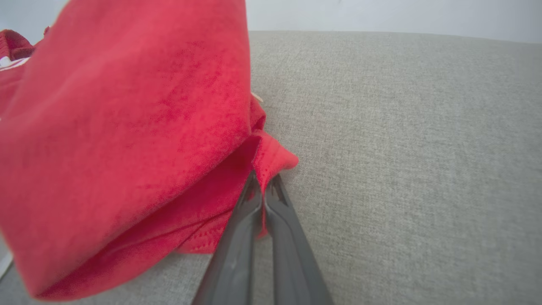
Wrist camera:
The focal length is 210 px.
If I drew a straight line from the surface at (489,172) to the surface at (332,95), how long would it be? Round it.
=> 0.10 m
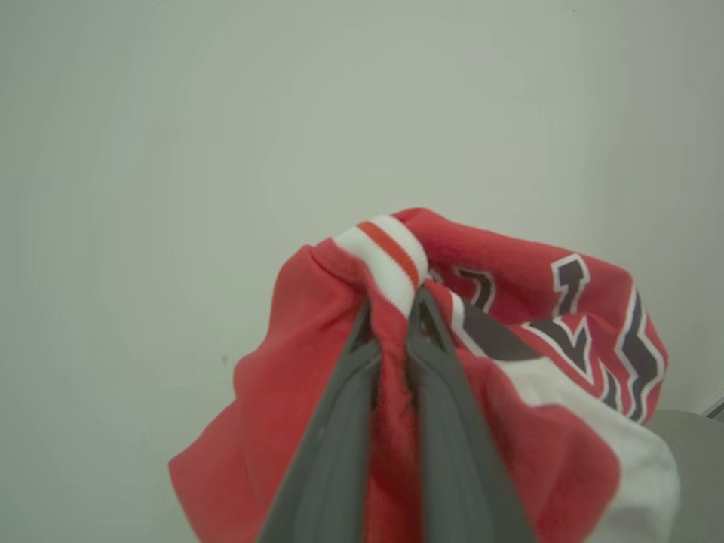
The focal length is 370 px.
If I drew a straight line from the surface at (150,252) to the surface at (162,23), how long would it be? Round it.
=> 0.19 m
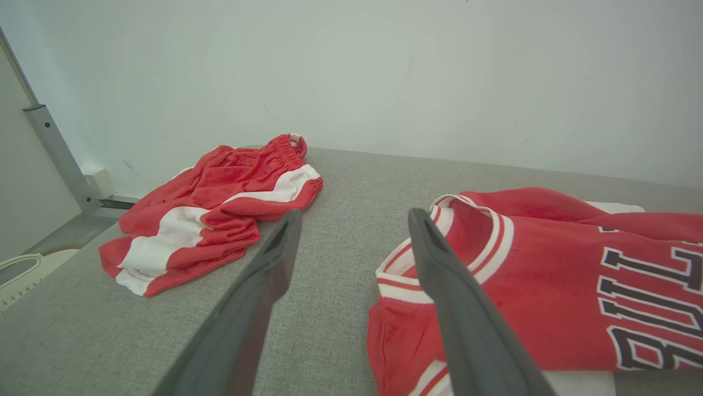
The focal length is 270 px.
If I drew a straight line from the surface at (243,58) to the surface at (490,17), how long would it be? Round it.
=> 0.50 m
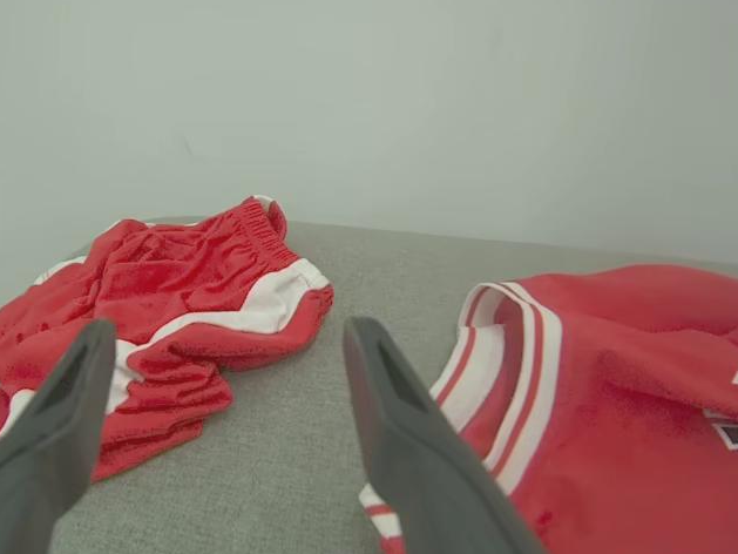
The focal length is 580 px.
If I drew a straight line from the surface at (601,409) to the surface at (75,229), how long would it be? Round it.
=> 0.68 m
